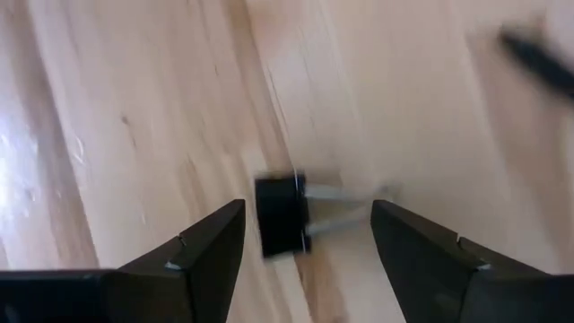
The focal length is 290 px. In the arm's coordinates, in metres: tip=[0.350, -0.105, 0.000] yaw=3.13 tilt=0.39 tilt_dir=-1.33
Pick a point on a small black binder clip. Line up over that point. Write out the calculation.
Small black binder clip: at (280, 215)
Where the gripper would land: (316, 209)
Offset right in the image ≈ -0.015 m
Offset up in the image ≈ -0.002 m
Image right, in the arm's axes = (cos(yaw), sin(yaw)) = (cos(3.13), sin(3.13)) = (-1.000, 0.012)
Image up, in the arm's axes = (-sin(yaw), cos(yaw)) = (-0.012, -1.000)
Move = offset right * image right + offset up * image up = -0.015 * (-1.000, 0.012) + (-0.002) * (-0.012, -1.000) = (0.015, 0.002) m
Target = tip + move = (0.350, -0.105) + (0.015, 0.002) = (0.365, -0.103) m
Distance to move = sqrt(0.015^2 + 0.002^2) = 0.015 m
Lined up before moving (within 0.02 m)? 0.015 < 0.02, so yes
